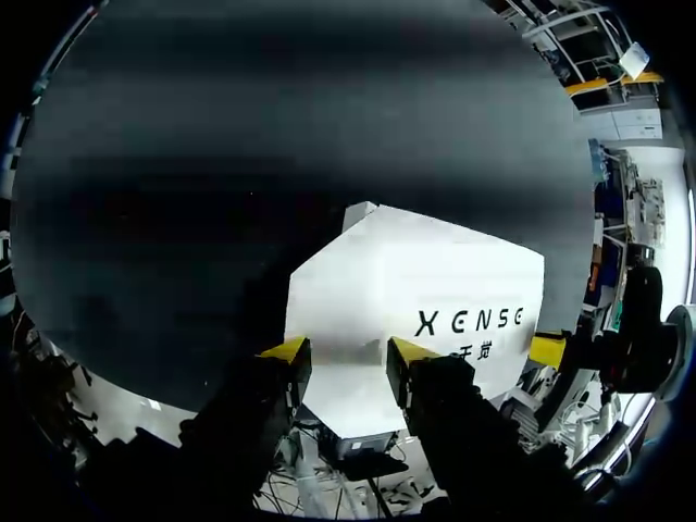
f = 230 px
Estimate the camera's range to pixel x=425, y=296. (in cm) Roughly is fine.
12
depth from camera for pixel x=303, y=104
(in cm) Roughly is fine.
13
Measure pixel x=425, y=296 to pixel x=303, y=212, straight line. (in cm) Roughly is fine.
9
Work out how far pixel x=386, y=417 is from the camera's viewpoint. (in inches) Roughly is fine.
5
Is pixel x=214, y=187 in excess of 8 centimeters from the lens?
yep
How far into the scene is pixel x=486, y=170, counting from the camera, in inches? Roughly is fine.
7
